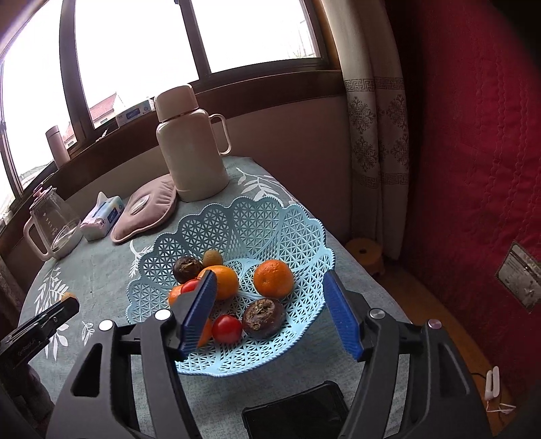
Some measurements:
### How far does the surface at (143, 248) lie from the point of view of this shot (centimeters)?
I'd say 32.4 centimeters.

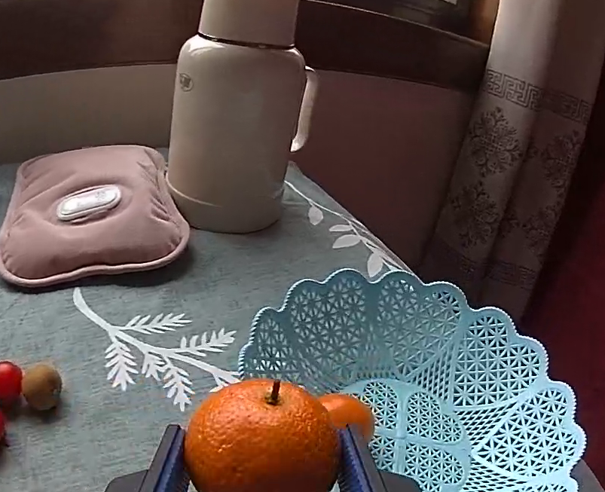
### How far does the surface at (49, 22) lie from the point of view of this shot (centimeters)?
I'd say 48.8 centimeters.

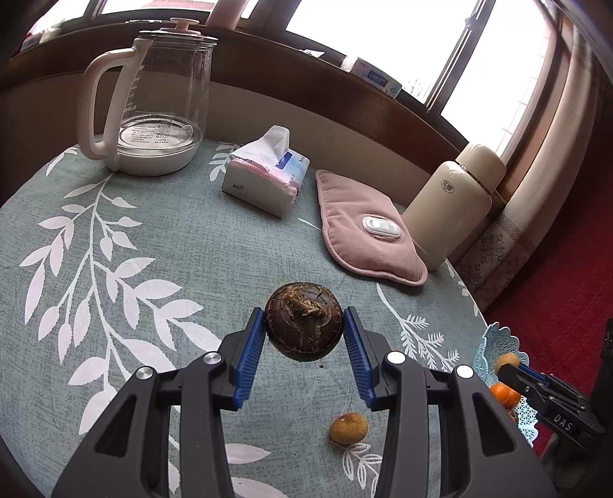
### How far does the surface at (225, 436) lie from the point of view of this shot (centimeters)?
I'd say 11.1 centimeters.

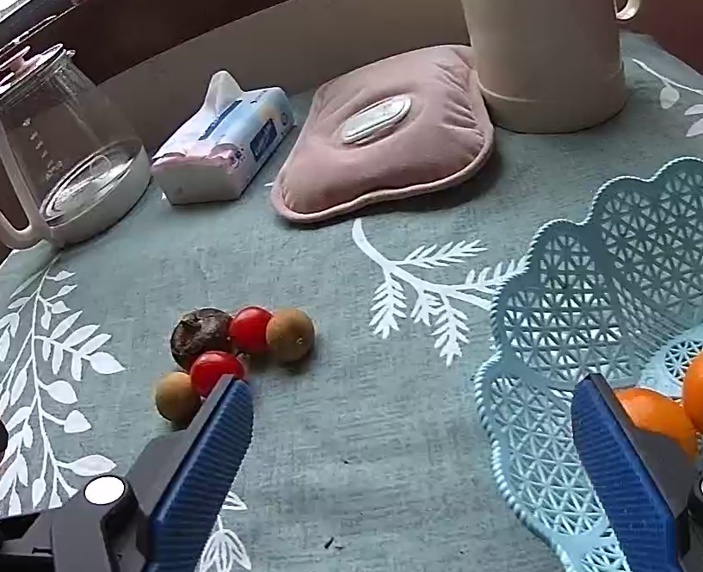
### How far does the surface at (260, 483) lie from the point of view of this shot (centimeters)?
I'd say 24.1 centimeters.

